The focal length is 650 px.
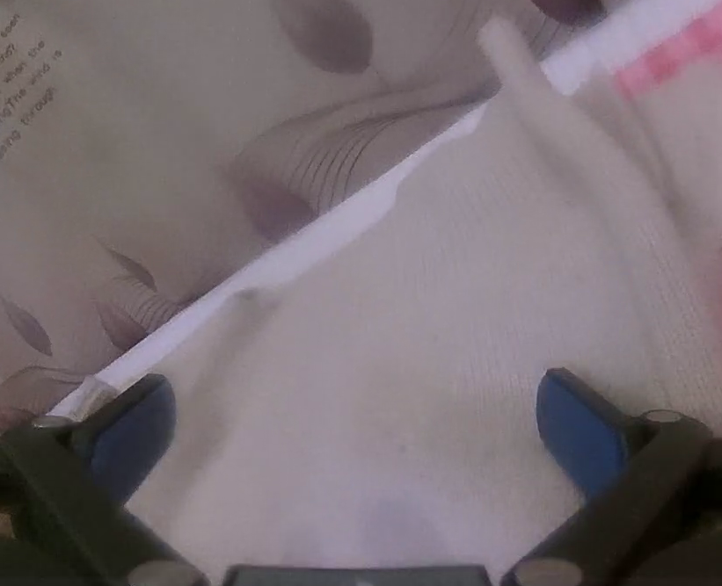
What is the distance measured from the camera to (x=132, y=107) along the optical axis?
0.483 meters

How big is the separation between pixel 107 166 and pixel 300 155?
16.4 cm

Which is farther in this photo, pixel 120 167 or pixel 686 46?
pixel 120 167

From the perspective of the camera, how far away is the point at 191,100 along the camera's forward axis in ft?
1.555

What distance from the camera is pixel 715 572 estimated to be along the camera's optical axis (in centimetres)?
5.5

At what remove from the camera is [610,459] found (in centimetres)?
10.2

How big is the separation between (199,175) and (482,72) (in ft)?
0.780

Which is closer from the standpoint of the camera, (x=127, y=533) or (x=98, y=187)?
(x=127, y=533)

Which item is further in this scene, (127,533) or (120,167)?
(120,167)

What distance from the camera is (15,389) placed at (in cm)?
76.9

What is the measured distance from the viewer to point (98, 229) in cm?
54.7

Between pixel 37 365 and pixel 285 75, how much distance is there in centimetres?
52.9

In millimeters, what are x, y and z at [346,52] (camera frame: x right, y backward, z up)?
(-10, -428, 163)

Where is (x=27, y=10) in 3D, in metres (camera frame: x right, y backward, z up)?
(-0.267, -0.442, 0.219)

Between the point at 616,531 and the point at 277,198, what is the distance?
471 millimetres

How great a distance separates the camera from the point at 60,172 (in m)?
0.509

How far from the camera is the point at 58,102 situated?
1.550 feet
